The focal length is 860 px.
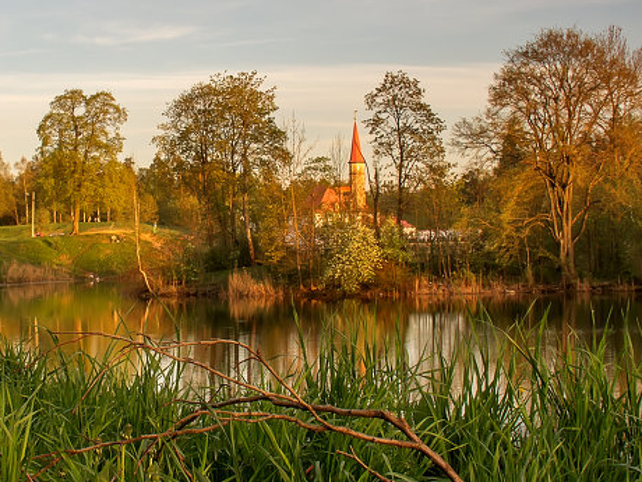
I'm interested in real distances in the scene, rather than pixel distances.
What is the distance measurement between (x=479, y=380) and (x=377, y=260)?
30.8 m

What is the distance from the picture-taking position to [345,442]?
337cm

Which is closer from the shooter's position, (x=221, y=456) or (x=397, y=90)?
(x=221, y=456)

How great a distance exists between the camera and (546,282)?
119ft

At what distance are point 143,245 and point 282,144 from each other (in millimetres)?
11053

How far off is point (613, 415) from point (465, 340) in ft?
3.15

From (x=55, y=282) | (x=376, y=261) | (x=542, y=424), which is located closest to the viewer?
(x=542, y=424)

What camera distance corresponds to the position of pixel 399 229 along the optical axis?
36.9m

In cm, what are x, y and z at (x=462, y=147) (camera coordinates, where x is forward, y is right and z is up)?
(3641, 544, 374)

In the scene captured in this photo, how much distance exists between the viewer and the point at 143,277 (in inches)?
1468

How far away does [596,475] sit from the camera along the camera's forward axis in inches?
134

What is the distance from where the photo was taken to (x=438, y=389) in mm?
4092

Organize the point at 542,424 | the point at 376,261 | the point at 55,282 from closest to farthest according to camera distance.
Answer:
1. the point at 542,424
2. the point at 376,261
3. the point at 55,282

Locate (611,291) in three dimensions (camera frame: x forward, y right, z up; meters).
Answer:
(36.01, 10.87, -1.96)

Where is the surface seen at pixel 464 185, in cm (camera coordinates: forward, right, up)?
(4052, 612, 248)

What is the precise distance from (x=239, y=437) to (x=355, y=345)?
110 cm

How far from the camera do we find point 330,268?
3436 cm

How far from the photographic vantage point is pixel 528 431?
3.61 m

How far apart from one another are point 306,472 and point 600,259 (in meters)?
35.9

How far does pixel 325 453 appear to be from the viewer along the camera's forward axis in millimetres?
3440

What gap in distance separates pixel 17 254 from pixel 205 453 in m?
56.5

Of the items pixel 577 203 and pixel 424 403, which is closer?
pixel 424 403
